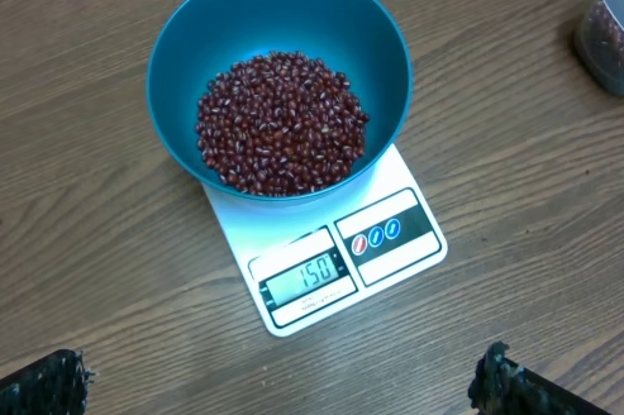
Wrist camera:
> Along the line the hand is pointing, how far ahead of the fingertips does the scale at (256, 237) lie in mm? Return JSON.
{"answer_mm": 210}
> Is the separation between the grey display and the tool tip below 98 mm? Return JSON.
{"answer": false}
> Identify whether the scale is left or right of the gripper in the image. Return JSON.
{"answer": "left"}
